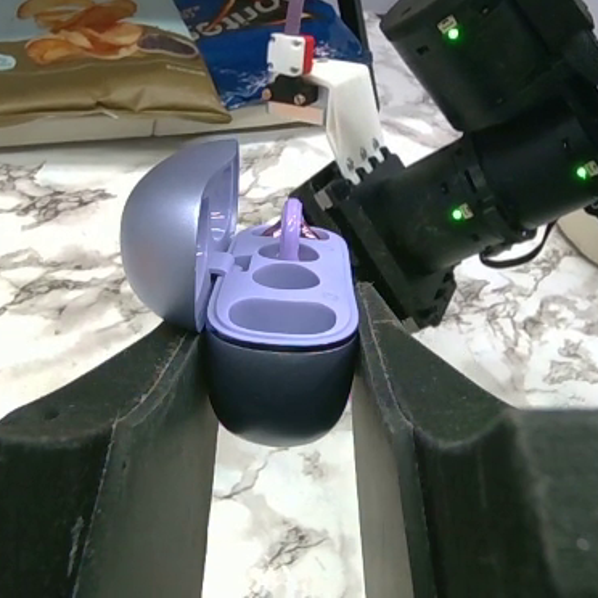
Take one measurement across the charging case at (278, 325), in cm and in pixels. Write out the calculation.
True size ≈ 5.5 cm
Opposite edges: (168, 159), (339, 417)
Size in pixels = √((339 − 168)² + (417 − 159)²) = 310 px
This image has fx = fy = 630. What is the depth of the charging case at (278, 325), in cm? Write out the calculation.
Depth = focal length × true size ÷ size in pixels = 630 × 5.5 ÷ 310 = 11.2 cm
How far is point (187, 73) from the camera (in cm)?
49.4
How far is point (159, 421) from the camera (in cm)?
8.4
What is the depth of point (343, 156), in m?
0.32
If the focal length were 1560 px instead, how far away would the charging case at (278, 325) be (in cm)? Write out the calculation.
Depth = focal length × true size ÷ size in pixels = 1560 × 5.5 ÷ 310 = 27.7 cm
